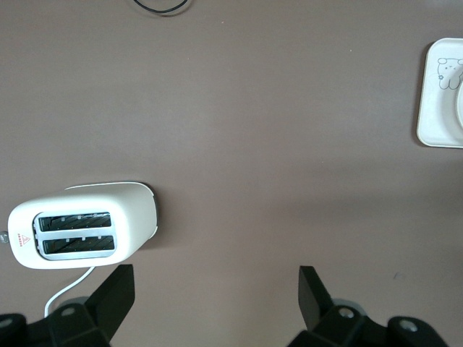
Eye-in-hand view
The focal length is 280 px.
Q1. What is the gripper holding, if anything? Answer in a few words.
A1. Nothing, it's empty.

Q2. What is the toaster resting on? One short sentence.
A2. The toaster is on a plain grayish-brown surface.

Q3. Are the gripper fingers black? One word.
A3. Yes

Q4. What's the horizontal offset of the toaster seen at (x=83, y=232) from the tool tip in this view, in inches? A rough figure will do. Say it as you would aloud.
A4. left by ten inches

